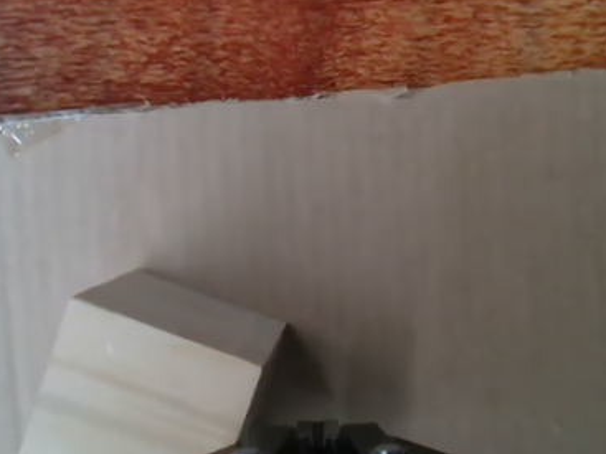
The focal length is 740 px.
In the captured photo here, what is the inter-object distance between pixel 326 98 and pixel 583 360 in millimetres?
131

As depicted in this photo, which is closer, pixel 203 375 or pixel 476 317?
pixel 203 375

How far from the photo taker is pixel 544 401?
26.5 cm

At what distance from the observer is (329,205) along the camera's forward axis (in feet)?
0.879

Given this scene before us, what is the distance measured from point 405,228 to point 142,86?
109 mm

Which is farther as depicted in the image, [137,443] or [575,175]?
[575,175]

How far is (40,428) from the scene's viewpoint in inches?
8.92

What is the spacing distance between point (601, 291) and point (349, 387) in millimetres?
96

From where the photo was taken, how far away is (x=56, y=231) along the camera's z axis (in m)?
0.278

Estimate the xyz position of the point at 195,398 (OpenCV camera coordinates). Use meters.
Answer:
(-0.031, 0.050, 0.219)

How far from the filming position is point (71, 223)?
0.277 meters

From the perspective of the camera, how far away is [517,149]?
10.27 inches

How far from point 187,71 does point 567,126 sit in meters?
0.137

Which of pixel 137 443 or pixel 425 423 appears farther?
pixel 425 423

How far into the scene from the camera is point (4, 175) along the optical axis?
0.279m

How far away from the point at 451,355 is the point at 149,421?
0.109 m

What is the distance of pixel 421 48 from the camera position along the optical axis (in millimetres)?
266

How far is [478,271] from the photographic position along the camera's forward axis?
264 millimetres

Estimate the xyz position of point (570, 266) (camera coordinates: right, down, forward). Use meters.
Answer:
(0.095, 0.014, 0.261)

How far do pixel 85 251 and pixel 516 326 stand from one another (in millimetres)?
159

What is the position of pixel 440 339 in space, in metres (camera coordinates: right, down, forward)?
(0.049, 0.040, 0.267)
